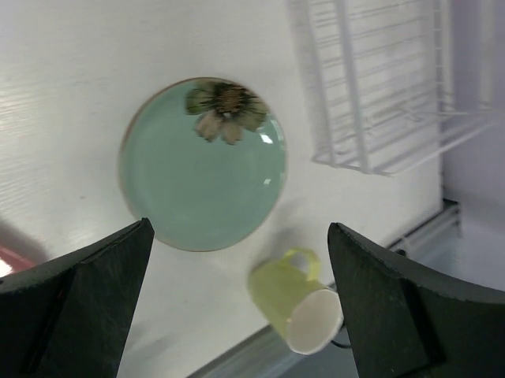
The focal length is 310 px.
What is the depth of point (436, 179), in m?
0.614
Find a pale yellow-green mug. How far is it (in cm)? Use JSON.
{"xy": [301, 307], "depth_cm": 33.8}
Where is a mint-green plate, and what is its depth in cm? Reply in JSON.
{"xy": [203, 193], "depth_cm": 37.5}
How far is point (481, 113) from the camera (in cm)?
56.4
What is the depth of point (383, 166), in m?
0.525
